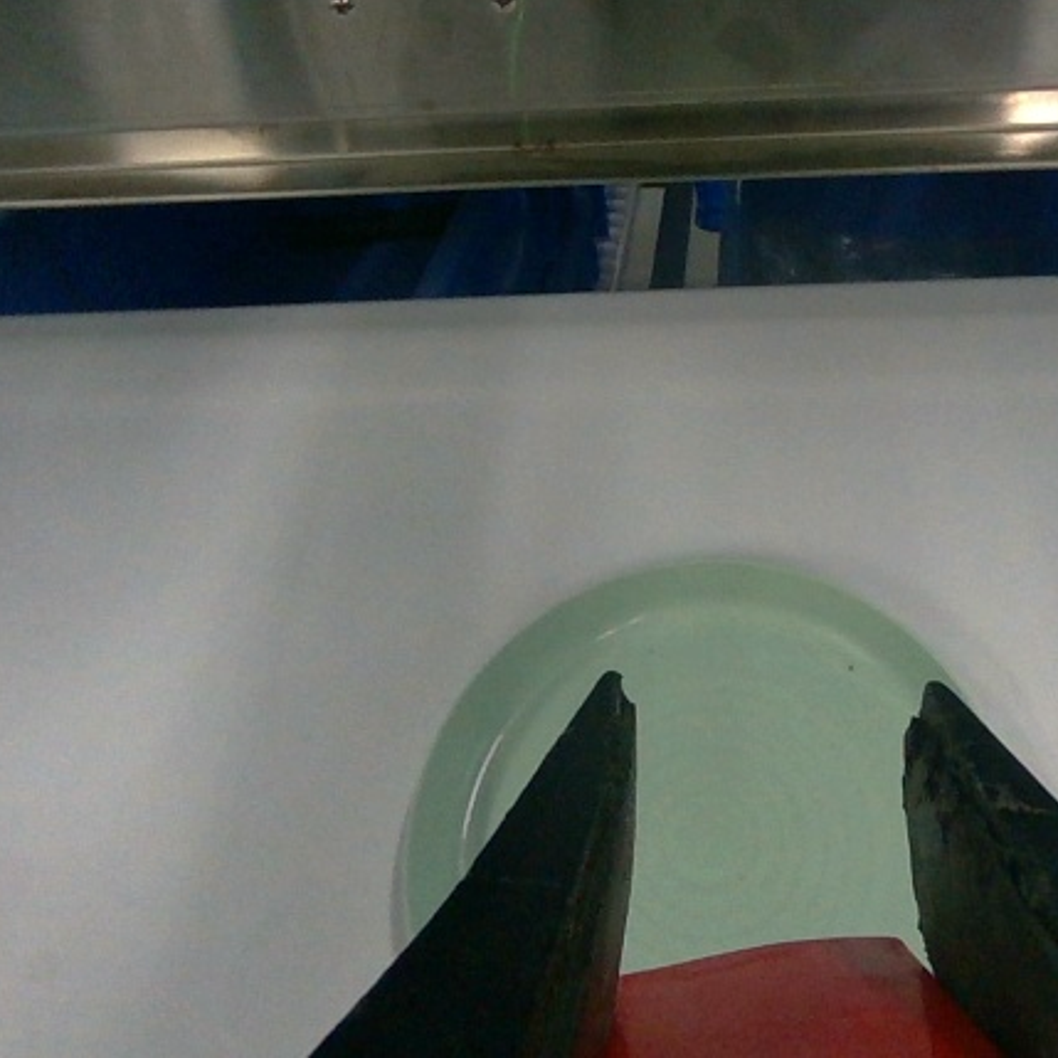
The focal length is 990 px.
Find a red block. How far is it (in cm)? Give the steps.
Position in the image: (778, 1002)
Endpoints: (617, 997), (948, 997)
Size in pixels = 948 - 617 = 331 px
Physical size ≈ 2.9 cm
Distance from the camera = focal length · physical size / size in pixels = 990 · 2.9 / 331 = 8.7 cm
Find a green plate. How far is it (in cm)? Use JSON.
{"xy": [726, 741], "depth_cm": 32.9}
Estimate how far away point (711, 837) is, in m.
0.310
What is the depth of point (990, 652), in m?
0.345
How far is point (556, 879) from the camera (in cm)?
7.1
